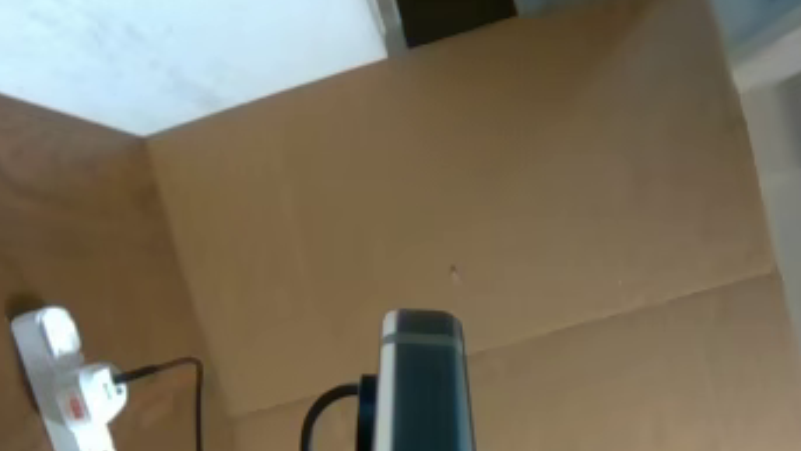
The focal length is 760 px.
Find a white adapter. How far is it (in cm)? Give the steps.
Position in the image: (78, 393)
Endpoints: (47, 434), (119, 407)
Span in pixels = sqrt((119 - 47)^2 + (434 - 407)^2) = 77 px
True span ≈ 6.4 cm
Distance = focal length * true span / span in pixels = 760 * 6.4 / 77 = 63.2 cm
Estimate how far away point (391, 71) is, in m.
0.989
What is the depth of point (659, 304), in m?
0.991
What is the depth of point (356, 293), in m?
1.033
